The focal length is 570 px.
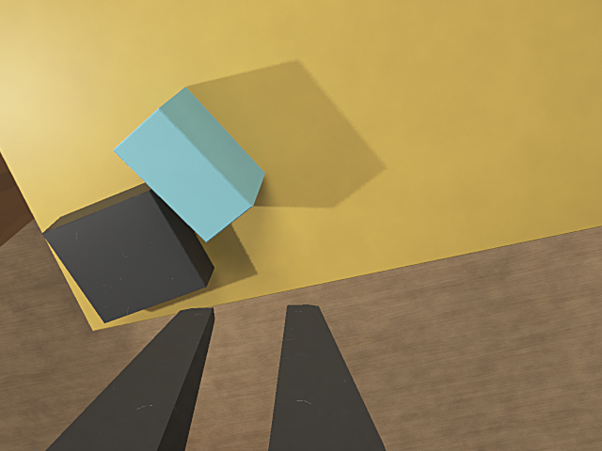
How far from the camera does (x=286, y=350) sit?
0.117 metres

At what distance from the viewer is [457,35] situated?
17.58 inches

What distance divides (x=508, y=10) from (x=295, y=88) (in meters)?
0.180

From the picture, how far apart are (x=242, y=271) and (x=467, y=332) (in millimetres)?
1233

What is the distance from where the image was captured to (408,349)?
5.471ft

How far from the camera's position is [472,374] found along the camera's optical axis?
1692 mm

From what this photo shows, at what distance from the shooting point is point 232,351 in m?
1.714

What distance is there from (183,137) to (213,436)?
64.64 inches

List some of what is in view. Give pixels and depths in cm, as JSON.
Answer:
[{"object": "block", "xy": [193, 164], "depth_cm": 42.8}, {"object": "box", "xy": [130, 253], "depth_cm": 51.0}]

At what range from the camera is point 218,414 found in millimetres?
1825

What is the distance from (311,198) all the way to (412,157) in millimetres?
98

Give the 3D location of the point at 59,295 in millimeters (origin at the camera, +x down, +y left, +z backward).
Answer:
(201, 690, -1669)

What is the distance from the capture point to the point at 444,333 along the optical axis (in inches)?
64.37

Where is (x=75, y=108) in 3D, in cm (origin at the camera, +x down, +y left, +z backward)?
(-10.0, 19.2, -49.6)

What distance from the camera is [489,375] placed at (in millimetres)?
1689
